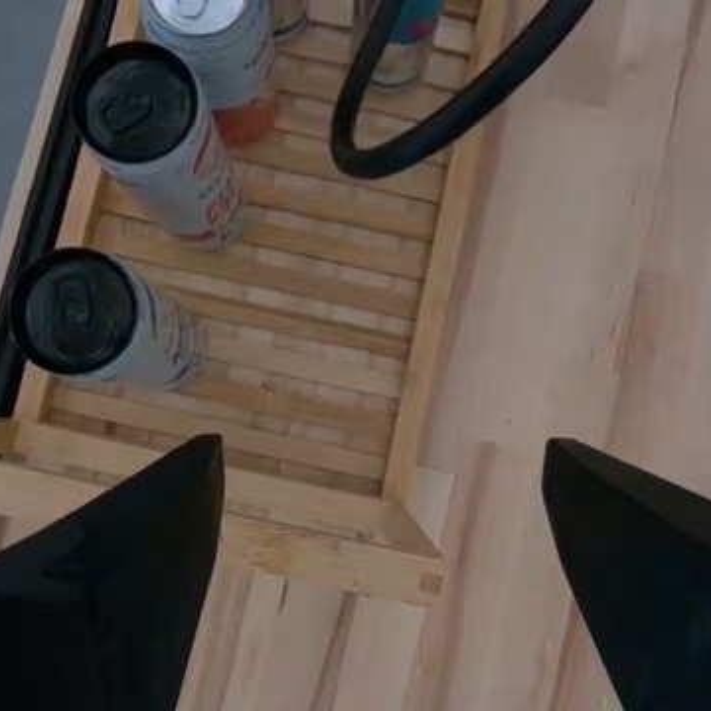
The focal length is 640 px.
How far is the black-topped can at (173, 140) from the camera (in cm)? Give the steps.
Actual size: about 5.0 cm
Edge pixels: (119, 181), (209, 114)
Size in pixels = sqrt((209 - 119)^2 + (181 - 114)^2) = 112 px
Distance from the camera = focal length * actual size / size in pixels = 640 * 5.0 / 112 = 28.6 cm
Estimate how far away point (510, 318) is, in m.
0.428
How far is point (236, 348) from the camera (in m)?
0.422
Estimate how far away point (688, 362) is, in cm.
42.8
